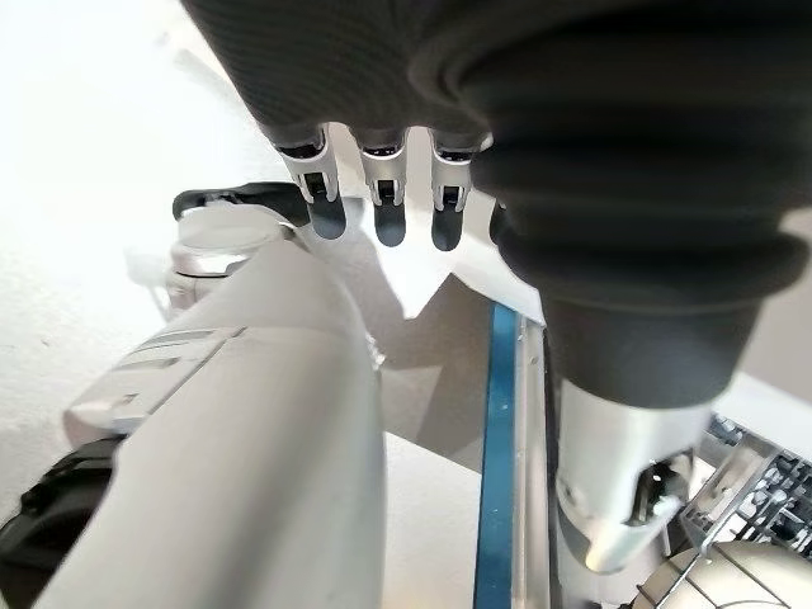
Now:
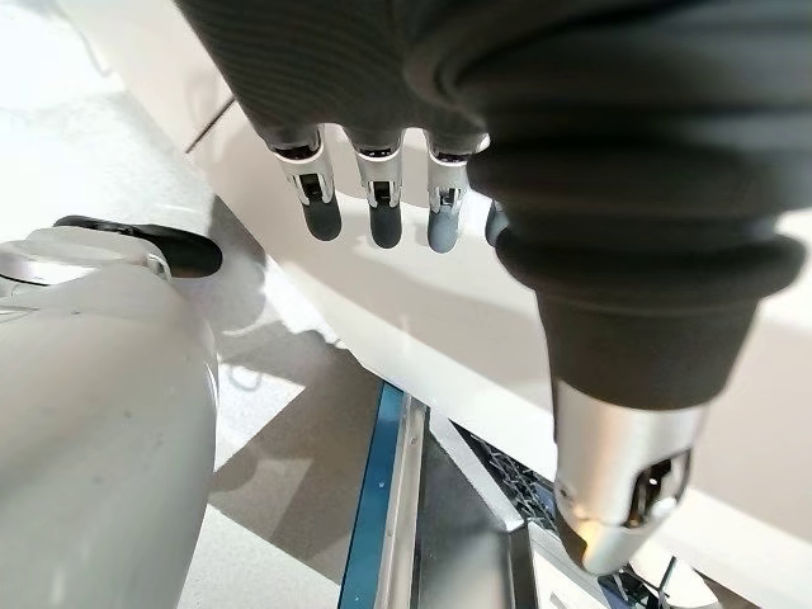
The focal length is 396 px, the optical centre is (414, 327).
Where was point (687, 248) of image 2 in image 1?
on the gripper
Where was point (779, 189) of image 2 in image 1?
on the gripper
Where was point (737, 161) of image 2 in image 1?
on the gripper
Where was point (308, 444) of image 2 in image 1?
[432, 362]
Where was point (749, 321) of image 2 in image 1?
on the gripper
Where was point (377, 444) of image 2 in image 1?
[496, 366]
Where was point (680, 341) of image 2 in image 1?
on the gripper
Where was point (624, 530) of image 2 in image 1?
on the gripper
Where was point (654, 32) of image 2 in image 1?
on the gripper
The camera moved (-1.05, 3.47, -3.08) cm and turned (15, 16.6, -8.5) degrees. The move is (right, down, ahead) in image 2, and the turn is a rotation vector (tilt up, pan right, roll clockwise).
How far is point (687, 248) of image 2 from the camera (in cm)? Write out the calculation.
Same point in image 1: it moves with the camera, so can't triangulate
Estimated depth ~ 5.3 cm
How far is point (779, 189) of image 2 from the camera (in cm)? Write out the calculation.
Same point in image 1: it moves with the camera, so can't triangulate
Estimated depth ~ 4.8 cm
